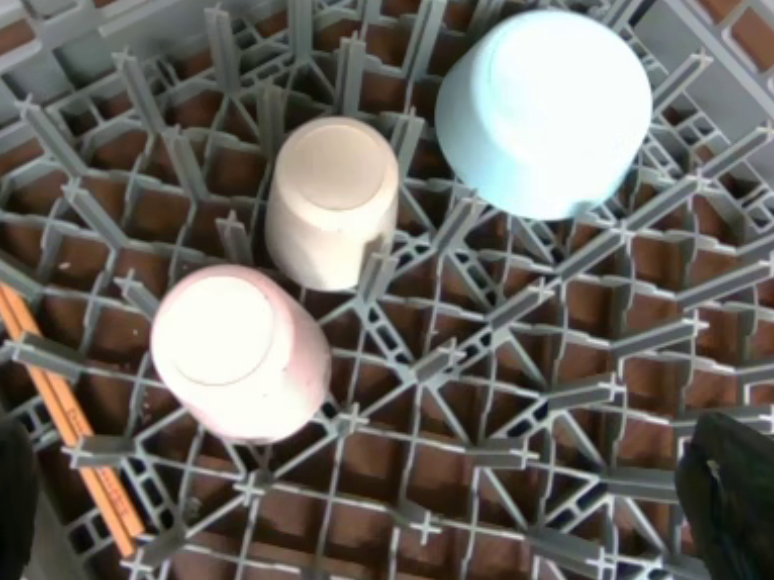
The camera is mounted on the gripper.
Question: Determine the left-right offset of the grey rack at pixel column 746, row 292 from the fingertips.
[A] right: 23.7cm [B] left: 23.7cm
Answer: A

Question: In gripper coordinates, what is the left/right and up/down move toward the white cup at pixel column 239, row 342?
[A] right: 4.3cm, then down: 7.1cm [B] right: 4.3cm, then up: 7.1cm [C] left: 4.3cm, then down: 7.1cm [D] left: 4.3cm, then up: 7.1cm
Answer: C

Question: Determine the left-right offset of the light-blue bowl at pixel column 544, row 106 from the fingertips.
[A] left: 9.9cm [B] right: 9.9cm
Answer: B

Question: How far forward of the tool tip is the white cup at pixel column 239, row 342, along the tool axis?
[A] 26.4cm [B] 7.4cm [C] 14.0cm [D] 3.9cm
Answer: C

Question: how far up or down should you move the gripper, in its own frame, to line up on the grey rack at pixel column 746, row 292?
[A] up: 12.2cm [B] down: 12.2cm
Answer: B

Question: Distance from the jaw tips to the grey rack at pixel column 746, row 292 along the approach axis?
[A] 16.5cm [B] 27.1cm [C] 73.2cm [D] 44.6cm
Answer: B

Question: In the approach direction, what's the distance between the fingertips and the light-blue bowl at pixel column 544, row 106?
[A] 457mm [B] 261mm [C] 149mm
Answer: B

